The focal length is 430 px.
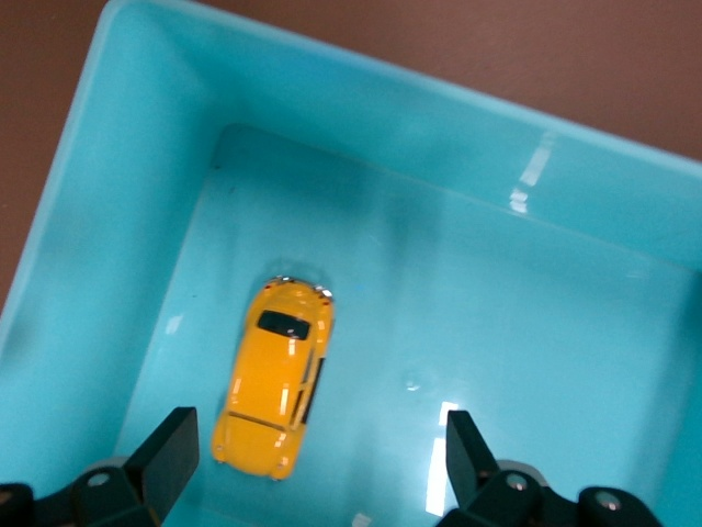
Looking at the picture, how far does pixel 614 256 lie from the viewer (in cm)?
23.8

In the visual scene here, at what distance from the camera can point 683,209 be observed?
17.3cm

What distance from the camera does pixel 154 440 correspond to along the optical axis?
4.89 inches

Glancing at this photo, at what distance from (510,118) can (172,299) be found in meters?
0.20

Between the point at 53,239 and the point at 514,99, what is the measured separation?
0.24 metres

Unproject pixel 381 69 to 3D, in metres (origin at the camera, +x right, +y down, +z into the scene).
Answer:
(0.010, -0.070, 0.152)

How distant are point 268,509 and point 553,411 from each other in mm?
173

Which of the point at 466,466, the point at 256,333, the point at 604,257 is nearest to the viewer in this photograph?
the point at 466,466

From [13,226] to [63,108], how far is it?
0.08 metres

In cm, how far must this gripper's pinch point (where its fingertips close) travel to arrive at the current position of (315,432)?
8.8

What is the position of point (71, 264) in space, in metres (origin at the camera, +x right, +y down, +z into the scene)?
(-0.111, 0.000, 0.166)

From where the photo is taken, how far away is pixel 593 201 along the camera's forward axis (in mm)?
194

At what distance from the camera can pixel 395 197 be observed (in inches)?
9.62

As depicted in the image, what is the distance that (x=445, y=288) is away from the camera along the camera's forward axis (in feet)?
0.80

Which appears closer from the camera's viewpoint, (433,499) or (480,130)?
(480,130)

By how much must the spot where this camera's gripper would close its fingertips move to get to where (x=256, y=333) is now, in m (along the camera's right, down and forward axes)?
(-0.038, -0.026, 0.049)

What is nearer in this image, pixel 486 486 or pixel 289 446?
pixel 486 486

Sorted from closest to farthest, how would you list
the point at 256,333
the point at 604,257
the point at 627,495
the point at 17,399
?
1. the point at 627,495
2. the point at 17,399
3. the point at 256,333
4. the point at 604,257

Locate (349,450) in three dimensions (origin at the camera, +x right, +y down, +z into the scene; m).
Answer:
(-0.002, 0.106, 0.243)

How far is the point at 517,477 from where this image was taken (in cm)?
10.4

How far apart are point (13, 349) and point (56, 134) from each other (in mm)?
164

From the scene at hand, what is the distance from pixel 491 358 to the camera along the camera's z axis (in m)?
0.24

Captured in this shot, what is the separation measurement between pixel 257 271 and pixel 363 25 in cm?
15.7

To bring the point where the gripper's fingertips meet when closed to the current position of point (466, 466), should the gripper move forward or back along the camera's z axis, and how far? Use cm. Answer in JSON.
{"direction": "back", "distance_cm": 4.5}

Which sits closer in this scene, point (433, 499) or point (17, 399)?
point (17, 399)

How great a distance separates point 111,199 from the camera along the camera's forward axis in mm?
179

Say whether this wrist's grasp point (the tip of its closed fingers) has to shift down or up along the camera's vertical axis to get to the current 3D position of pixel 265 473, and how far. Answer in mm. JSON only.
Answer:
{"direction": "down", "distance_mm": 51}
